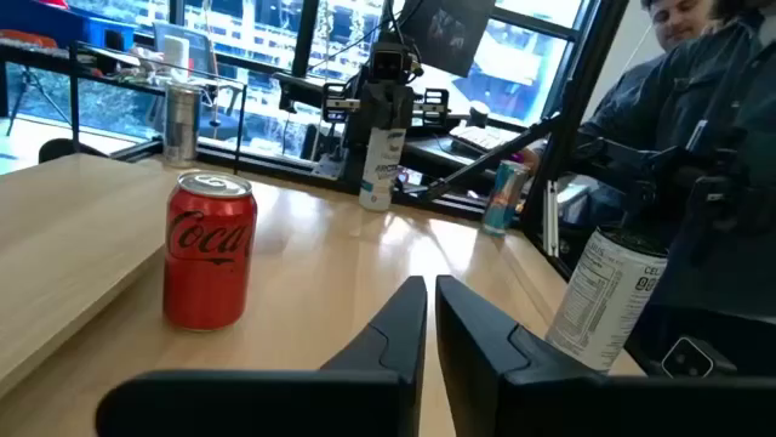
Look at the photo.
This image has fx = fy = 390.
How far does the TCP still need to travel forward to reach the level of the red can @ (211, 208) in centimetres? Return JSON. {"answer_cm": 17.0}
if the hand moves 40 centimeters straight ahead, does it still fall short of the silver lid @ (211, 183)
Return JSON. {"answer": false}
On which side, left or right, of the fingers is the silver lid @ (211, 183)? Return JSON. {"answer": "left"}
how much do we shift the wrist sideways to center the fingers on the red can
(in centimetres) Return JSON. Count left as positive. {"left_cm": 14.0}
